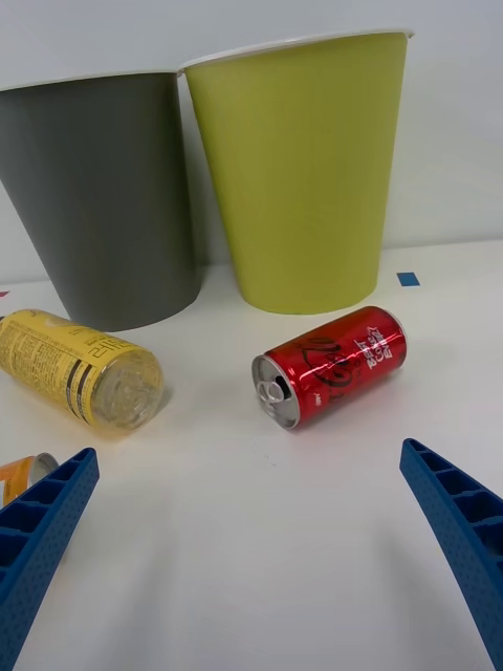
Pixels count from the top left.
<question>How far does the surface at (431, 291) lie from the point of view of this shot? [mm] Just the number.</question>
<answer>428</answer>
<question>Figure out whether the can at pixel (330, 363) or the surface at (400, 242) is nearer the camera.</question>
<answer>can at pixel (330, 363)</answer>
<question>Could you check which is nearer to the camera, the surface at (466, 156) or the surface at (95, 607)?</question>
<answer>surface at (95, 607)</answer>
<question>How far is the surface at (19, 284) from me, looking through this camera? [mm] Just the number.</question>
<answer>581</answer>
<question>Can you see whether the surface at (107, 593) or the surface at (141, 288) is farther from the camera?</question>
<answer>surface at (141, 288)</answer>
